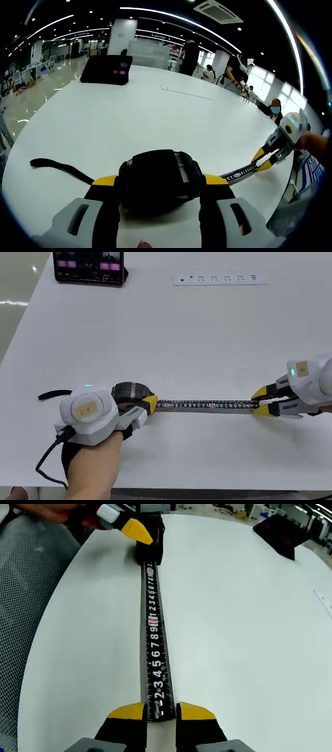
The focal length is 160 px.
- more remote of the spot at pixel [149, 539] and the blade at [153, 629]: The spot at pixel [149, 539]
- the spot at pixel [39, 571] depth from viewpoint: 8.5 in
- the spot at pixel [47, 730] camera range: 4.0 in
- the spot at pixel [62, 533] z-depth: 10.8 in
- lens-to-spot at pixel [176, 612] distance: 7.7 in
